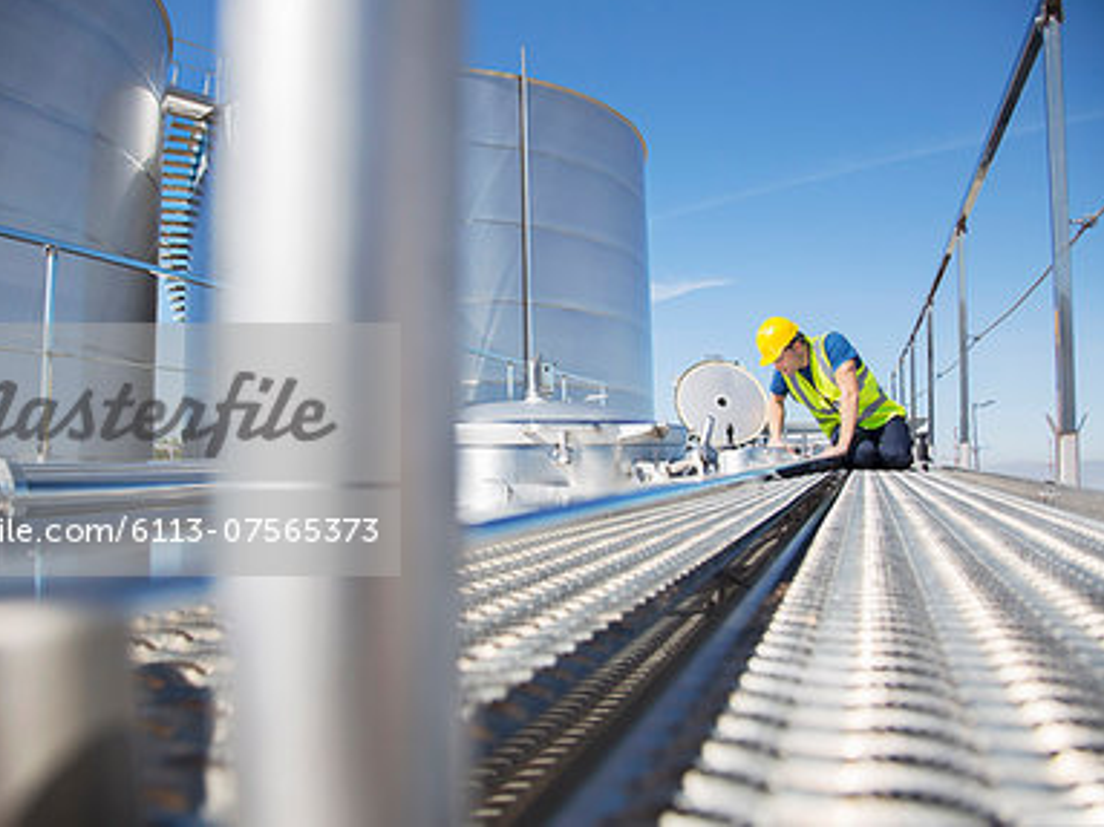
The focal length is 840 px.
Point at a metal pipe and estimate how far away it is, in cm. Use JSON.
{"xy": [1059, 252], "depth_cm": 211.9}
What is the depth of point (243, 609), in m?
0.497
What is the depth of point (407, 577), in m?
0.497
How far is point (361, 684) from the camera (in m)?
0.489
